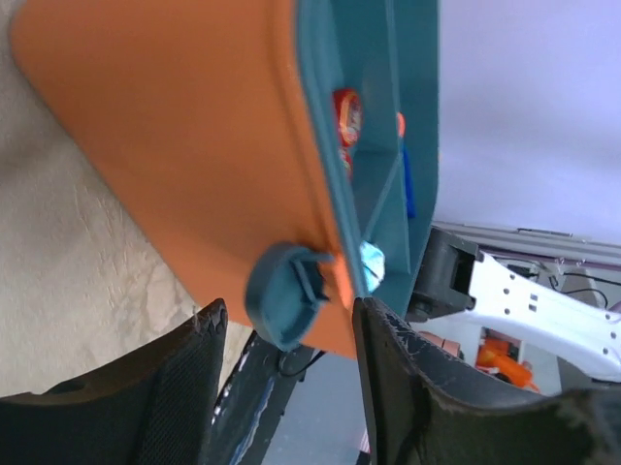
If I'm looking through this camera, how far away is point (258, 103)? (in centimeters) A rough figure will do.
The camera is 12 centimeters from point (258, 103).
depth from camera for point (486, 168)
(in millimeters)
Roughly 638 millimeters.
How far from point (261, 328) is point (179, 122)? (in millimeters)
I get 80 millimeters.
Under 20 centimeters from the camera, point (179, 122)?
Yes.
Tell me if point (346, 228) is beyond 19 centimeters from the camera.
No.
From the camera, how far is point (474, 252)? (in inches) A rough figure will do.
15 inches, roughly.
